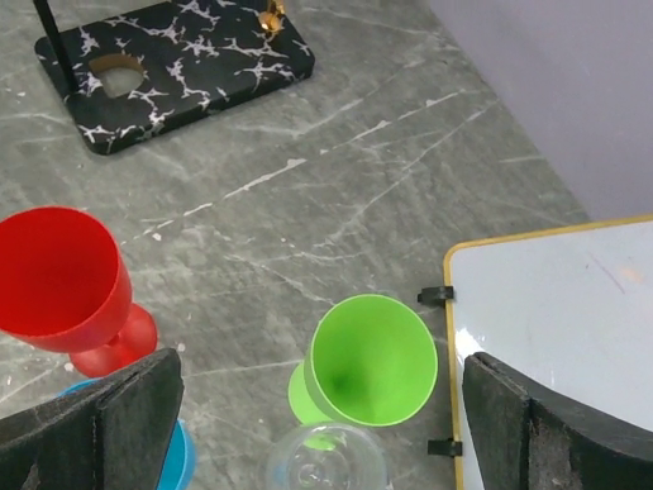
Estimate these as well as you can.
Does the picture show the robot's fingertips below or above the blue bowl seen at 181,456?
above

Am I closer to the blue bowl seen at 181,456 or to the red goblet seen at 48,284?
the blue bowl

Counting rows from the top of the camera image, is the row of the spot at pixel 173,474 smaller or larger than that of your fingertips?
larger

